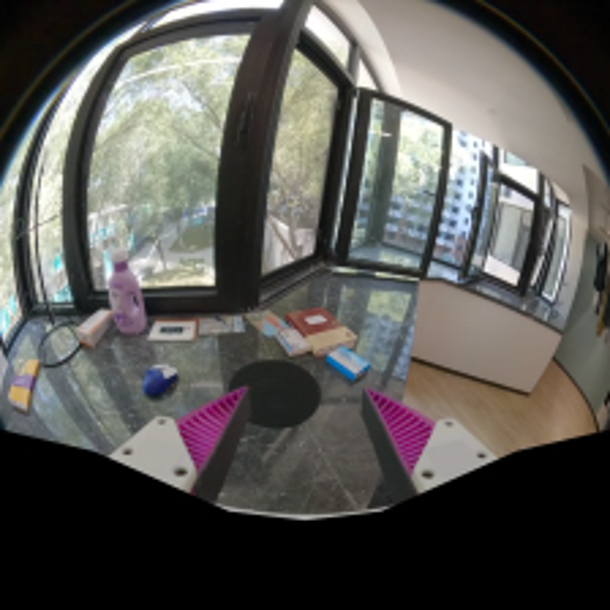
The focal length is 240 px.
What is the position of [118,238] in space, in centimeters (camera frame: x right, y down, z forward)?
(-64.0, -22.6, 59.8)

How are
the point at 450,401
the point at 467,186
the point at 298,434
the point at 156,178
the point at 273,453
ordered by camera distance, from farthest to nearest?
the point at 450,401 → the point at 467,186 → the point at 156,178 → the point at 298,434 → the point at 273,453

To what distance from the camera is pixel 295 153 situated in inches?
33.58

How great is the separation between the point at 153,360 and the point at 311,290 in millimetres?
751

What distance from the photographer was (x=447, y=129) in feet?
3.268

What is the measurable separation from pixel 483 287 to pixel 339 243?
1475mm

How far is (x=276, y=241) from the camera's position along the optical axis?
0.976m

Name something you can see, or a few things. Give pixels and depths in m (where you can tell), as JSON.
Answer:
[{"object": "glass-topped table", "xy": [164, 409]}, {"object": "blue box", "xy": [347, 360], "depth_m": 0.634}, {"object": "white cabinet", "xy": [491, 333], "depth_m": 1.668}, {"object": "pink bottle", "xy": [123, 295], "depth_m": 0.556}]

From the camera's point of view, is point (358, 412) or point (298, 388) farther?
point (298, 388)

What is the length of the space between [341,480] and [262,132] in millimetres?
866

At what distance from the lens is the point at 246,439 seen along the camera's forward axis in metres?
0.405

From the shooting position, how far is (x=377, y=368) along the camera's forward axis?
2.148ft

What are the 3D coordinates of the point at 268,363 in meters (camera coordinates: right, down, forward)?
(-0.100, 0.159, 0.622)

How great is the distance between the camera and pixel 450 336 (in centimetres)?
183.8

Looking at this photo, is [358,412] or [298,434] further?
[358,412]

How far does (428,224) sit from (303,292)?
971mm

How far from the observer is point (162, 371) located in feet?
1.558

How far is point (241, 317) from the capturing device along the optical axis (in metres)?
0.809
